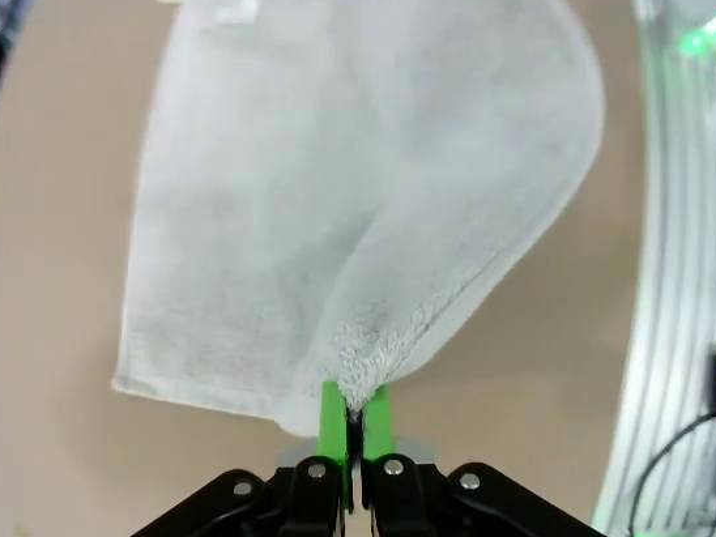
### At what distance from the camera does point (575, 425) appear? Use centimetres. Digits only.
31.4

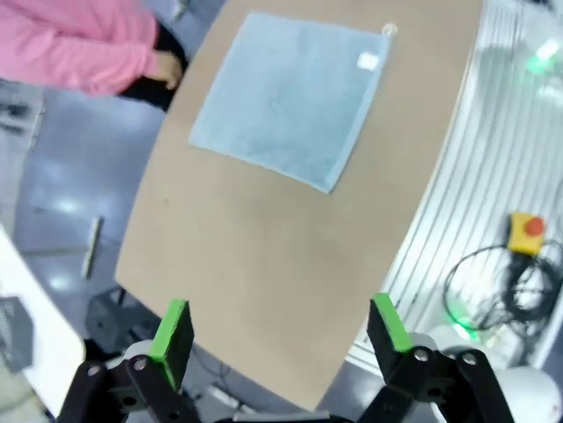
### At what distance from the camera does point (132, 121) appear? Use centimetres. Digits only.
192.9

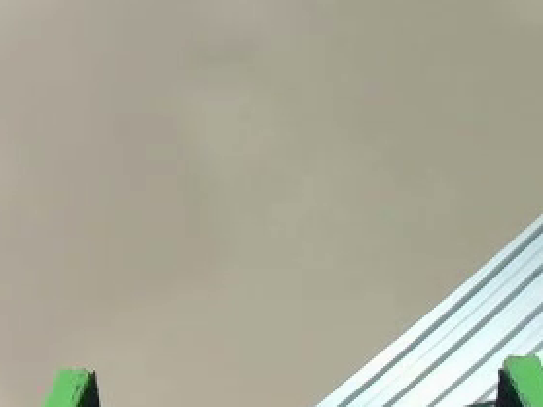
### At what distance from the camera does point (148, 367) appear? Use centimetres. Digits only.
52.8

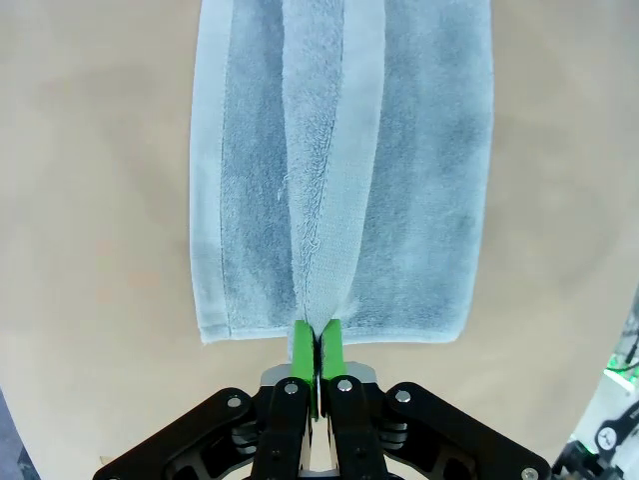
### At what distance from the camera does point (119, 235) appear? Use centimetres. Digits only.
19.2

